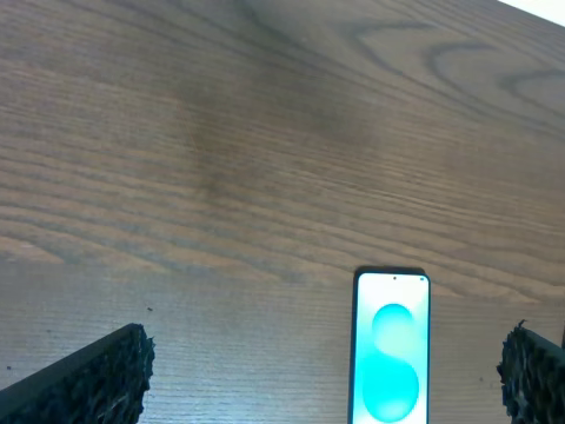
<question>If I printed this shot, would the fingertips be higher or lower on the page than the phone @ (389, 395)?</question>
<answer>higher</answer>
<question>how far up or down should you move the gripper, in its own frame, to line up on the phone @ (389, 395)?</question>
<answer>22.0 cm down</answer>
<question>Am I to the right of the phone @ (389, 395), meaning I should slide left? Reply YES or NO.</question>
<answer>NO</answer>
